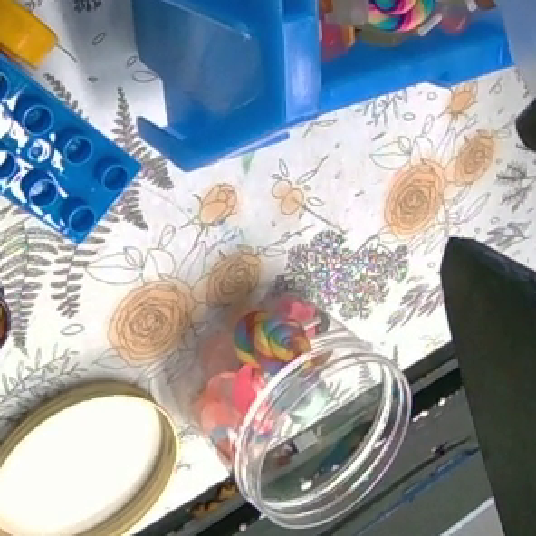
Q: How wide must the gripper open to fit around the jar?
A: 3.9 in
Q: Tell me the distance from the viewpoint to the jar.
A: 12.7 in
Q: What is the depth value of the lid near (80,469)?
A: 13.2 in
